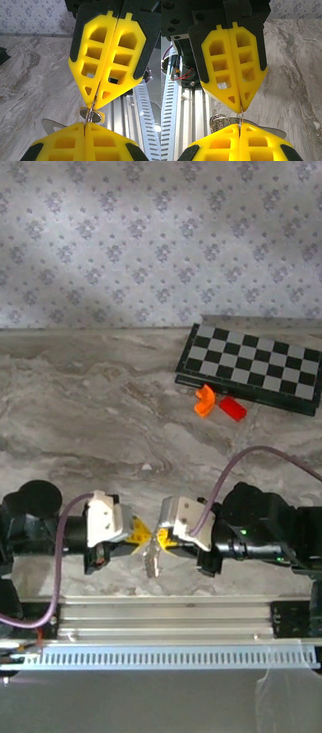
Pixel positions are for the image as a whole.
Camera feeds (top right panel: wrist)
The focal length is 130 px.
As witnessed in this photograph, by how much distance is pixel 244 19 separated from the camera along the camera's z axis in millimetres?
90

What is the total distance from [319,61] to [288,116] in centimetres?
28.5

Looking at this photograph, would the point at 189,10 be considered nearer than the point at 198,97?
Yes

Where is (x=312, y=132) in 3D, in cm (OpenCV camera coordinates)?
(19.6, 14.3, 36.2)

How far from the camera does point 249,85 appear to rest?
0.320 ft

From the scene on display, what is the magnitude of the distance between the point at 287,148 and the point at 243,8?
3.45 inches

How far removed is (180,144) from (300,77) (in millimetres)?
425

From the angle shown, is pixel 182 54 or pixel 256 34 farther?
pixel 182 54

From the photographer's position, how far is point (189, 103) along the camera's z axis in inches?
14.41

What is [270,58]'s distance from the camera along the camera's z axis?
50.1 cm

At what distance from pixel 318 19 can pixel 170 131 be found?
83.9 cm

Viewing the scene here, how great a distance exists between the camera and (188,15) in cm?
9.3

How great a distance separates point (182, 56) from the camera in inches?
15.01

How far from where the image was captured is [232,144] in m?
0.065

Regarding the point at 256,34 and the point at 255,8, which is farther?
the point at 255,8

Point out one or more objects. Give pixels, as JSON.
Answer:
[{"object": "keyring", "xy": [241, 118]}]

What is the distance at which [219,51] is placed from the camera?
9.8cm

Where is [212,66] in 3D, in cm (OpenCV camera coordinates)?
(-2.0, -1.0, 9.1)
